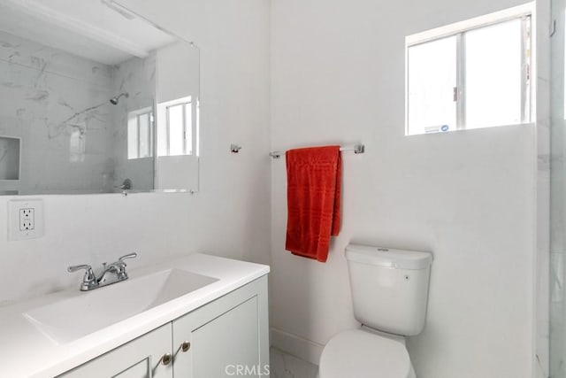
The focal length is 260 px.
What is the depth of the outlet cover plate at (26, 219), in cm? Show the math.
Opposite edges: (26, 198), (26, 239)
True size ≈ 12.2 cm
Apparent size = 239 − 198 = 41 px
Distance = focal length × true size / apparent size = 260 × 12.2 / 41 = 77.4 cm
